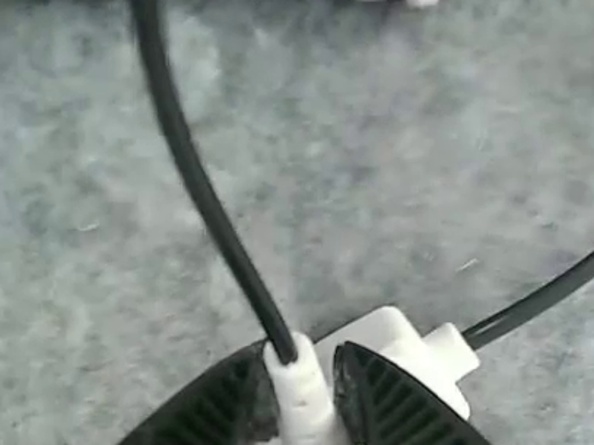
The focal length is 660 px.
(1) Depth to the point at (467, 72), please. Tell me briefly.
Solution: In this image, the depth of the point at (467, 72) is roughly 13.0 centimeters.
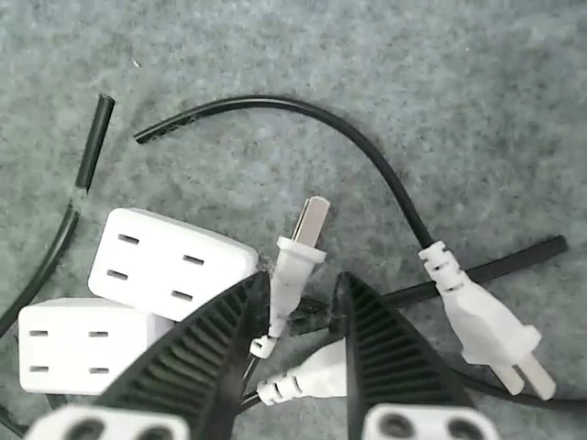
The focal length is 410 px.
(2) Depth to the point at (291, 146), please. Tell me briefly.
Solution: In this image, the depth of the point at (291, 146) is roughly 15.0 centimeters.
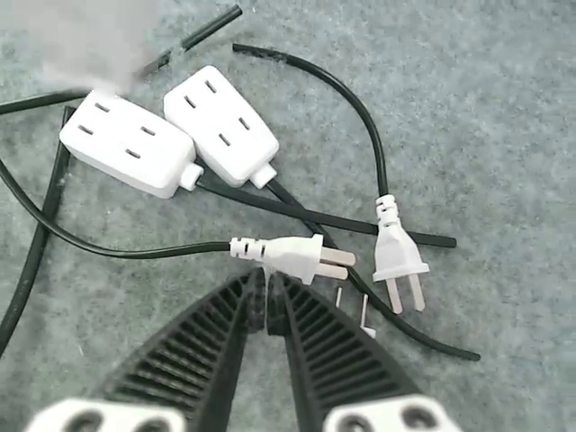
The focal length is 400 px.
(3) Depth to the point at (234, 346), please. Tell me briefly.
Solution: In this image, the depth of the point at (234, 346) is roughly 10.2 centimeters.
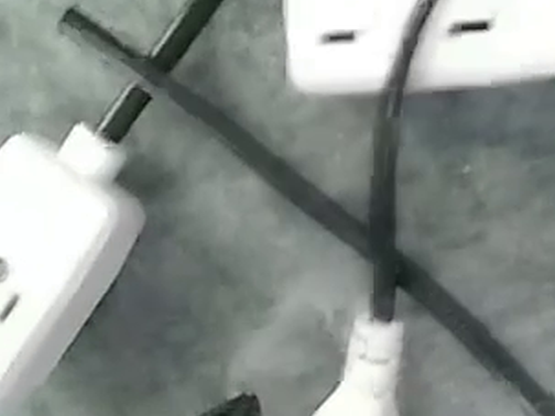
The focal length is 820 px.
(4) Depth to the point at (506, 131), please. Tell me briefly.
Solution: In this image, the depth of the point at (506, 131) is roughly 15.3 centimeters.
